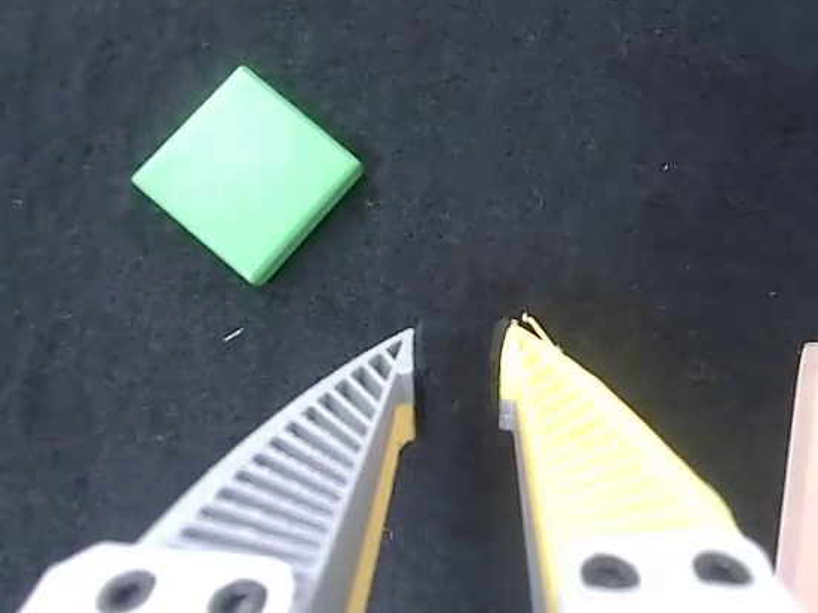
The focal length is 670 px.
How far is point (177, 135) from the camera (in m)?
0.141
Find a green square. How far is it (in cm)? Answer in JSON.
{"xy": [247, 172], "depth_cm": 14.0}
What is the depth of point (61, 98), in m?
0.149
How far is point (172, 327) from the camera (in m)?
0.143
